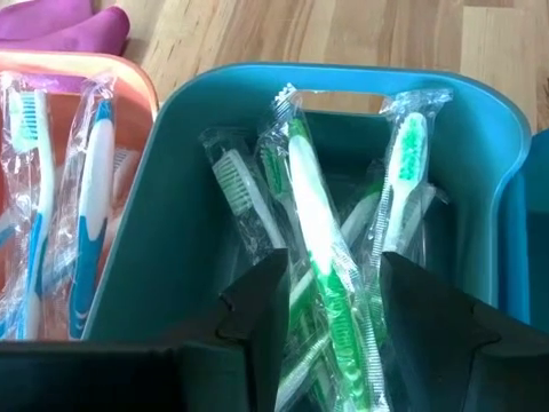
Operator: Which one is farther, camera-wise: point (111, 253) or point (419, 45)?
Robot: My answer is point (419, 45).
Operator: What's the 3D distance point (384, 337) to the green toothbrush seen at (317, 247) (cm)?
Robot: Estimated: 4.3 centimetres.
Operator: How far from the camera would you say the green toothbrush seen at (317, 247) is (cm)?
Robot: 14.5 centimetres from the camera.
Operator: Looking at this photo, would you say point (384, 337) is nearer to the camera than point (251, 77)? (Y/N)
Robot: Y.
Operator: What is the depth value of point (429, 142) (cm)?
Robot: 14.2 centimetres.
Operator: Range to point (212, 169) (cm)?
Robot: The depth is 18.8 centimetres.
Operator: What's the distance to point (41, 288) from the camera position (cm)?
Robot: The depth is 17.8 centimetres.
